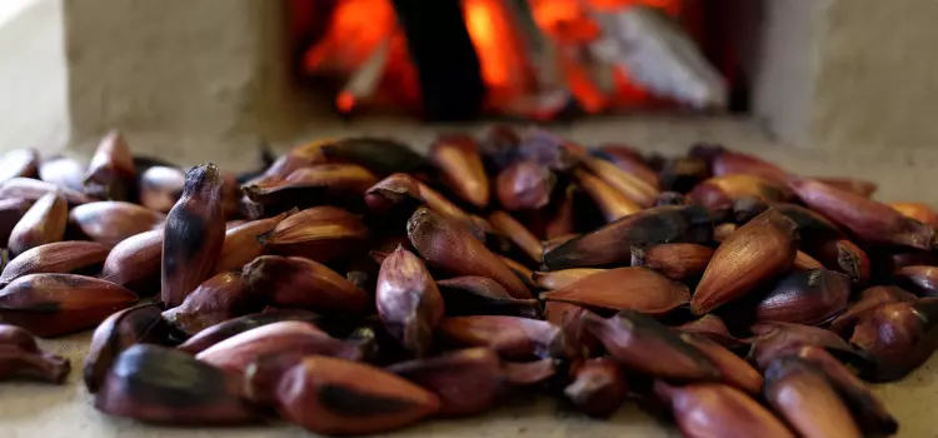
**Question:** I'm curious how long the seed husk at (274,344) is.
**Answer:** 4.7 centimeters

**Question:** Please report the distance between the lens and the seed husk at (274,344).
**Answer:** 38.2 centimeters

